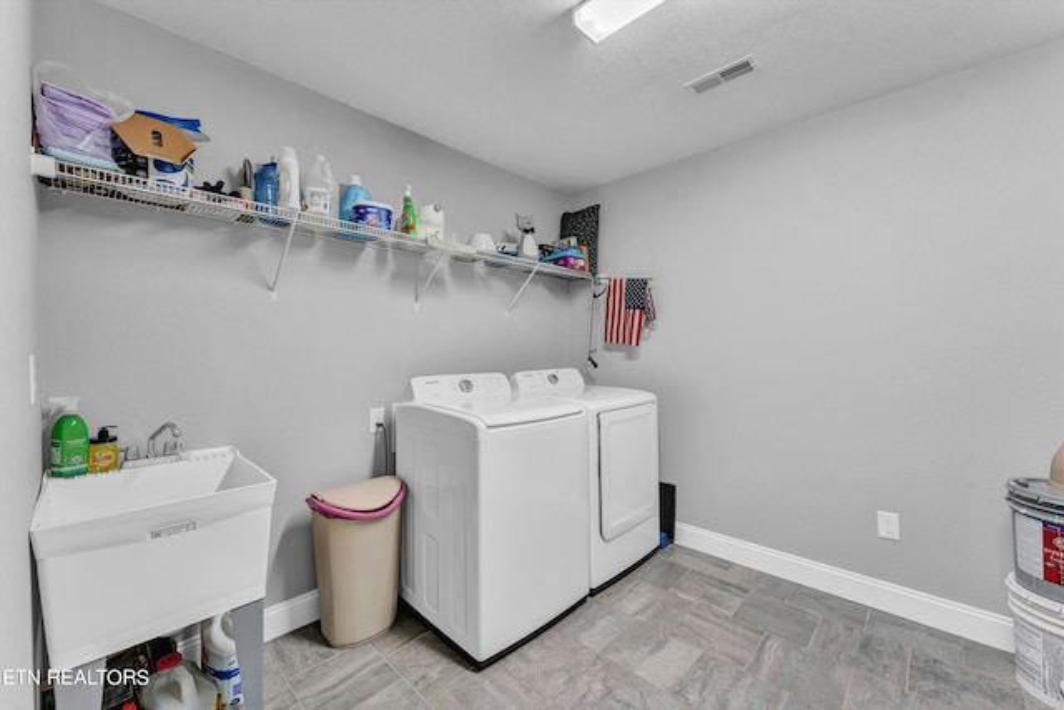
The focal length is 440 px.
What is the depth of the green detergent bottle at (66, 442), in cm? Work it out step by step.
Edge pixels: (70, 397), (68, 478)
Physical size ≈ 25.7 cm
Apparent size = √((70 - 68)² + (478 - 397)²) = 81 px
Distance = focal length · physical size / apparent size = 440 · 25.7 / 81 = 139.6 cm
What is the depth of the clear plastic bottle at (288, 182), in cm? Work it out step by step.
Edge pixels: (287, 146), (290, 210)
Physical size ≈ 26.2 cm
Apparent size = √((290 - 287)² + (210 - 146)²) = 64 px
Distance = focal length · physical size / apparent size = 440 · 26.2 / 64 = 180.1 cm
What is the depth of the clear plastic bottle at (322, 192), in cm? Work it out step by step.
Edge pixels: (321, 154), (320, 220)
Physical size ≈ 28.2 cm
Apparent size = √((321 - 320)² + (220 - 154)²) = 66 px
Distance = focal length · physical size / apparent size = 440 · 28.2 / 66 = 188.0 cm
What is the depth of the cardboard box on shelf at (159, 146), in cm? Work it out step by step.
Edge pixels: (111, 127), (195, 152)
Physical size ≈ 29.3 cm
Apparent size = √((195 - 111)² + (152 - 127)²) = 88 px
Distance = focal length · physical size / apparent size = 440 · 29.3 / 88 = 146.5 cm
